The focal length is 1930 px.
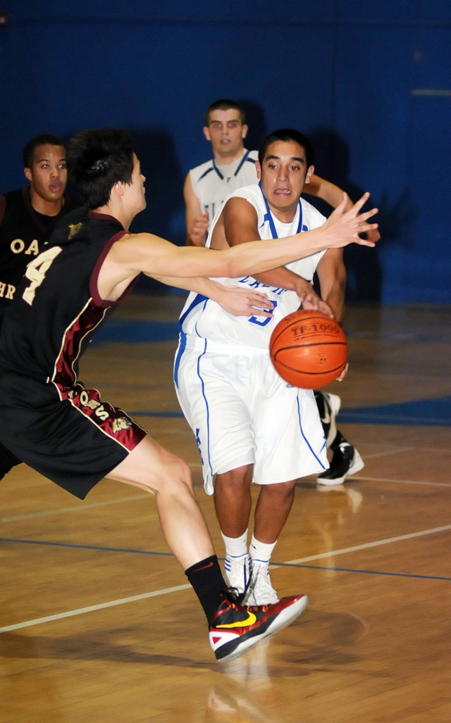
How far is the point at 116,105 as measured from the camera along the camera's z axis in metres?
25.8

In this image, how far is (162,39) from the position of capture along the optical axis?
2521cm

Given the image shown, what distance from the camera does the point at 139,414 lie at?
13.3 meters

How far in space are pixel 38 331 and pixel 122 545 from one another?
2.43 m

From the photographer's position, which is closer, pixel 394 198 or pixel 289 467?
pixel 289 467

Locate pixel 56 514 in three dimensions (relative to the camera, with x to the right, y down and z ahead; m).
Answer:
(-0.81, 0.74, 9.26)

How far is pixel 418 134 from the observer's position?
24.0 meters

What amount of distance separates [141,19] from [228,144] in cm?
1325

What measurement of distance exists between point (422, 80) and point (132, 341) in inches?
242

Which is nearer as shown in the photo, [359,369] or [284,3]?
[359,369]

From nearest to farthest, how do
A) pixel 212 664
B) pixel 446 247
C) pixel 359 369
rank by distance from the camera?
pixel 212 664
pixel 359 369
pixel 446 247

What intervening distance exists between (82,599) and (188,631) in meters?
0.68

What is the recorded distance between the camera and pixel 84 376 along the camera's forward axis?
1582cm

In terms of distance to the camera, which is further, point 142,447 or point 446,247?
point 446,247

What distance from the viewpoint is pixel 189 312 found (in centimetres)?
737

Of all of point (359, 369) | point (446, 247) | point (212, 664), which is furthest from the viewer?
point (446, 247)

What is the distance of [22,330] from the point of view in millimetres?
6168

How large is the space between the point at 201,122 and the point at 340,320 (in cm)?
1809

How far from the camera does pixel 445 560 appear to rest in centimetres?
802

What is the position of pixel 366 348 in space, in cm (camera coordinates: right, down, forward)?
(138, -13, 1889)

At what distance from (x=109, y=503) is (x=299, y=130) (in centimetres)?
1498

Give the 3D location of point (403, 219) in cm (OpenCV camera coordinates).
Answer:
(224, -178, 2435)

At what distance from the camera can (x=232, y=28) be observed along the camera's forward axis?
81.0ft
